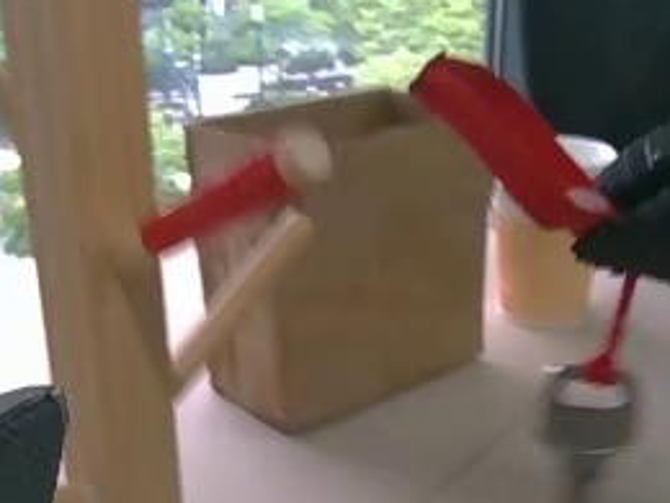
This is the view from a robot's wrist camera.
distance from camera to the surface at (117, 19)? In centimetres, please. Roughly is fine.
I'd say 20 cm.

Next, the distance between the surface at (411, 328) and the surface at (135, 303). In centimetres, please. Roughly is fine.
Around 31 cm, point to point.

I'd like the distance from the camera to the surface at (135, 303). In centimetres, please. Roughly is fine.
That's 22 cm.

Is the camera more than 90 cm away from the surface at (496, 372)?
no

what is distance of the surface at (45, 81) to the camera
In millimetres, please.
I'd estimate 203 mm.

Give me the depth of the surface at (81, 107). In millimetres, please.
Its depth is about 206 mm.

